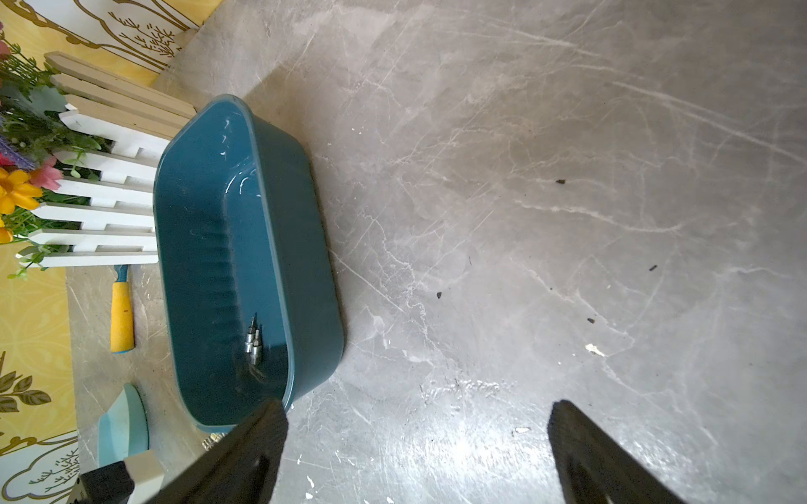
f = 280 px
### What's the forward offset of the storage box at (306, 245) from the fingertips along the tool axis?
That'd be 144 mm.

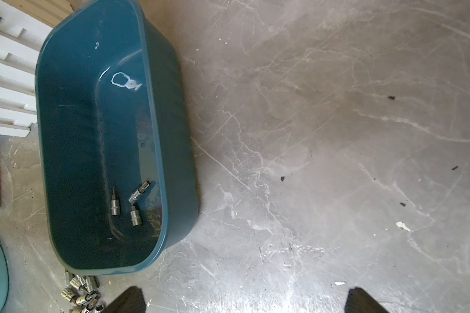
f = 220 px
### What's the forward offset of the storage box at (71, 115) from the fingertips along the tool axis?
That'd be 211 mm.

